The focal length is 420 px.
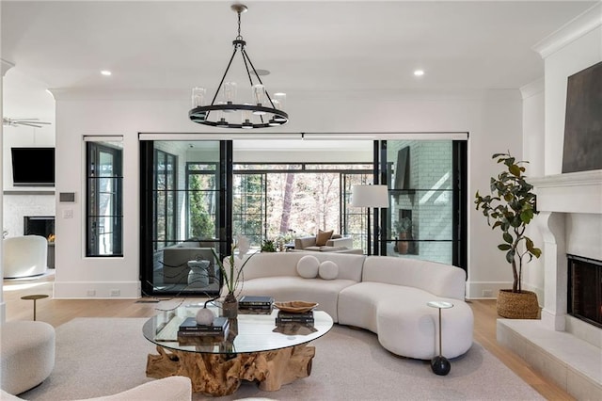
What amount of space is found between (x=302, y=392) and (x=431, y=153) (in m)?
4.11

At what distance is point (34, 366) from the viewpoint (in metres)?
2.87

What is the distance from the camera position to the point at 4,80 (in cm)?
545

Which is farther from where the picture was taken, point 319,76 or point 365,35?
point 319,76

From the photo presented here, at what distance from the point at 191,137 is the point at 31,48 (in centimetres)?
217

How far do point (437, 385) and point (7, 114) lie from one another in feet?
27.2

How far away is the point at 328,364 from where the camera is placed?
3.38 m

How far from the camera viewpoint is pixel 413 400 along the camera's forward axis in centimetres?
277

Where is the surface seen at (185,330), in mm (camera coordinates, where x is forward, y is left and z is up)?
(2916, 795, -899)

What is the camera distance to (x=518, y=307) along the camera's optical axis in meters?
4.54

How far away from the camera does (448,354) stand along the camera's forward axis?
3.40 m

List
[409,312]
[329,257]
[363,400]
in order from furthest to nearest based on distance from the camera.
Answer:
[329,257] > [409,312] > [363,400]

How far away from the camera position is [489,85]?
551 centimetres

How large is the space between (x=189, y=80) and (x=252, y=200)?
5.30 m

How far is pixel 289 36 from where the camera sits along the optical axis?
384 centimetres

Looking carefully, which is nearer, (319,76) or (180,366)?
(180,366)

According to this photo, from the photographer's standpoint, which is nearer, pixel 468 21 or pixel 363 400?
pixel 363 400

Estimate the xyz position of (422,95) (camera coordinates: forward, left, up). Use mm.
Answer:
(5812, -1675, 1442)

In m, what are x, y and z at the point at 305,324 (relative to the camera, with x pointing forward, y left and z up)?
(3.19, -0.03, -0.93)

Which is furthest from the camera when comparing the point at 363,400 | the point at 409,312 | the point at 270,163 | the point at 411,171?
the point at 270,163

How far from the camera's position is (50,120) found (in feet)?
26.8

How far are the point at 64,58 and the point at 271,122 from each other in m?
2.53

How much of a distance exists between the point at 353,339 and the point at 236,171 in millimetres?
7045
